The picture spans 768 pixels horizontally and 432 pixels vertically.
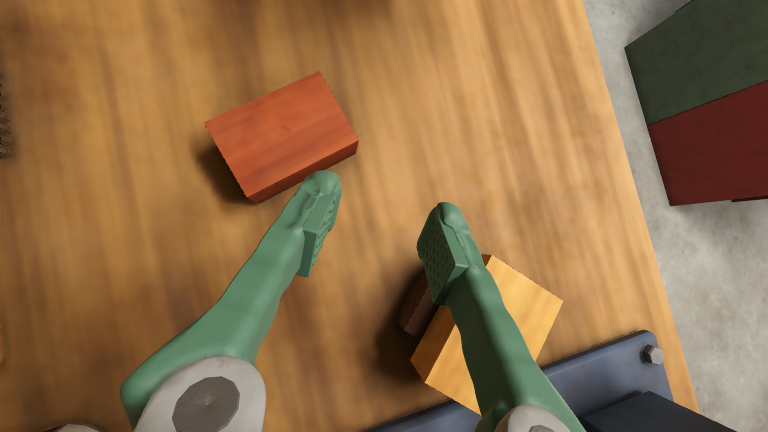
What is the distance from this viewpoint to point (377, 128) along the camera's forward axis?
0.260 m

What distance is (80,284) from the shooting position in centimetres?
21.2

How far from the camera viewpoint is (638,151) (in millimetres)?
1385

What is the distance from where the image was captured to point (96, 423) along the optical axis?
0.676 feet

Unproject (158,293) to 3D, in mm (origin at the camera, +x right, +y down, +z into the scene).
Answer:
(-169, 58, 220)

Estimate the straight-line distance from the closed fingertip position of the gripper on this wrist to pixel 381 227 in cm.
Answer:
11.7

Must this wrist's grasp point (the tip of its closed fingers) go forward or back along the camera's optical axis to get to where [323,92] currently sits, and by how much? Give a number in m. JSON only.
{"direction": "forward", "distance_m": 0.084}

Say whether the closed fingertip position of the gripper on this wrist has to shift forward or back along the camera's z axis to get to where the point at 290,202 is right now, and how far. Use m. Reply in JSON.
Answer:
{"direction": "back", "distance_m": 0.029}

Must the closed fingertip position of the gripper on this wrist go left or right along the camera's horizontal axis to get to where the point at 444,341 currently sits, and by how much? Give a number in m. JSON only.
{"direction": "right", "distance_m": 0.039}

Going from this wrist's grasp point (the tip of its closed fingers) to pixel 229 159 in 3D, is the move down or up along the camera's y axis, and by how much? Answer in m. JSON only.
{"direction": "up", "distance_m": 0.039}

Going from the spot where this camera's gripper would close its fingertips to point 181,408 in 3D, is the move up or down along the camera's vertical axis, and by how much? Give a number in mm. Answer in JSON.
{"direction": "down", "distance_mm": 30}

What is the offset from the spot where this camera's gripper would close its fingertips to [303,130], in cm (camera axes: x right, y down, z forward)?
(-5.8, -6.3, 7.8)

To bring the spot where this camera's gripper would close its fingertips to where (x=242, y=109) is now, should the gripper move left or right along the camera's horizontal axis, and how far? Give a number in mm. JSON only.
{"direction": "left", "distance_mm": 100}

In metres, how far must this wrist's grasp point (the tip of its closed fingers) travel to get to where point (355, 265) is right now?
0.120

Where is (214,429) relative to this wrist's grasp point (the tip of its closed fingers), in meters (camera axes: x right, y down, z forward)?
(-0.025, 0.033, -0.091)

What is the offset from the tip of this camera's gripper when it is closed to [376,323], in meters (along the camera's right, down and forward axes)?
(-0.005, 0.090, 0.109)

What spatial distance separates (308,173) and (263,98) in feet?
0.202

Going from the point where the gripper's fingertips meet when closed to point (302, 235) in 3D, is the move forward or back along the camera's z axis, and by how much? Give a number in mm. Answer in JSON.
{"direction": "back", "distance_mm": 41}

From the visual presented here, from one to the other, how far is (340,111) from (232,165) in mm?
86

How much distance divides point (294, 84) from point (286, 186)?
0.251 ft
